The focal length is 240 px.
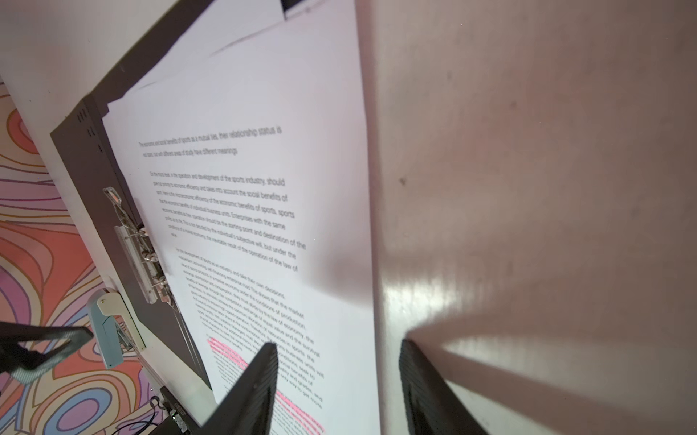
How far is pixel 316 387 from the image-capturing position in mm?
148

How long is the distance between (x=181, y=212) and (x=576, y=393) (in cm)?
21.2

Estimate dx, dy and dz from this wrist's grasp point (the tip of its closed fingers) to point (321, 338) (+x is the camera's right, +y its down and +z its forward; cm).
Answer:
(-0.6, 1.0, 3.3)

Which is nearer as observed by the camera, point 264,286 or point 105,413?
point 264,286

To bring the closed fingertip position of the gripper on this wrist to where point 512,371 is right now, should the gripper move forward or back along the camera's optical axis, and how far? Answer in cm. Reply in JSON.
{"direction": "back", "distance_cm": 2.0}

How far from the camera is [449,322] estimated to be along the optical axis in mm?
81

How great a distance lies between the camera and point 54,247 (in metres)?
0.569

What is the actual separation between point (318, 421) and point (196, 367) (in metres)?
0.231

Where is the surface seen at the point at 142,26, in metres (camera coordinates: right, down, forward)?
(-0.099, -0.092, 0.125)

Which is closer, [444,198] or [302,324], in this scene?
[444,198]

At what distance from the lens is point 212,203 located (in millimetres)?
144

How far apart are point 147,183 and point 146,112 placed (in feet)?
0.207

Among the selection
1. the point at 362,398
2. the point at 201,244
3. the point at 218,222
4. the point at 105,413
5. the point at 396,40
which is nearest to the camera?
the point at 396,40

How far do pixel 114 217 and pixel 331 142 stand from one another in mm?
348

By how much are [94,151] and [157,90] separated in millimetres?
190

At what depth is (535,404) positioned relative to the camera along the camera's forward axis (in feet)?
0.240

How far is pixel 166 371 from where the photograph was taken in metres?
0.486

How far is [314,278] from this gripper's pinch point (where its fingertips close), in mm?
32

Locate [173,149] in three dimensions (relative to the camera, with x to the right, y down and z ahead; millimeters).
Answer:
(-99, -38, 149)

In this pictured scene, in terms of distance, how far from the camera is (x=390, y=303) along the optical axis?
0.306 ft

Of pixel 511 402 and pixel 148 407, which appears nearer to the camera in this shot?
pixel 511 402

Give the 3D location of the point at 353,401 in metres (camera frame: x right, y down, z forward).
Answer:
(0.009, 0.093, 0.130)

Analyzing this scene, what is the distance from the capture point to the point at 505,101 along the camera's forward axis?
54 millimetres

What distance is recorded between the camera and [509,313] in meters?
0.069

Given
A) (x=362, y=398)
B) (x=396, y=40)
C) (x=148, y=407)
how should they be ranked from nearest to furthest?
(x=396, y=40), (x=362, y=398), (x=148, y=407)

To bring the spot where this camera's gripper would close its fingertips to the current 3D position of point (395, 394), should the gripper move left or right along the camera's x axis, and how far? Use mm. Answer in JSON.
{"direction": "right", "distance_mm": 28}

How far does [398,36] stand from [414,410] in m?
0.105
